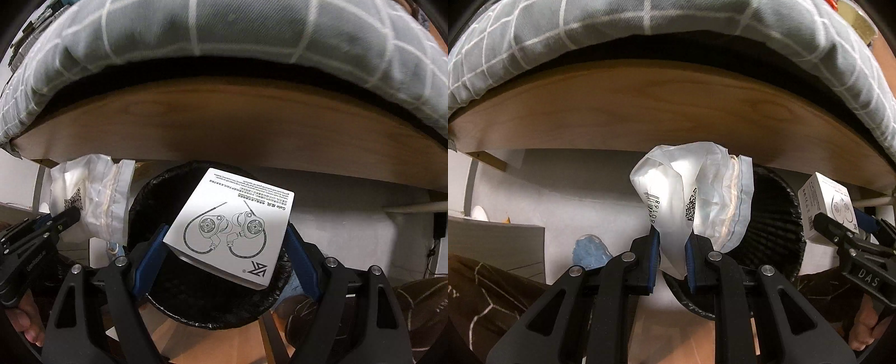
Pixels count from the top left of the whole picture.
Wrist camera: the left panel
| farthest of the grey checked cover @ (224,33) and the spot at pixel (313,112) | the spot at pixel (313,112) |
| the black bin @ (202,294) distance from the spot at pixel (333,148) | 13.3 inches |
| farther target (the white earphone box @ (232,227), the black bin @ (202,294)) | the black bin |
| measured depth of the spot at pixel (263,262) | 3.5 inches |
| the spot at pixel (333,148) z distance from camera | 6.8 inches |
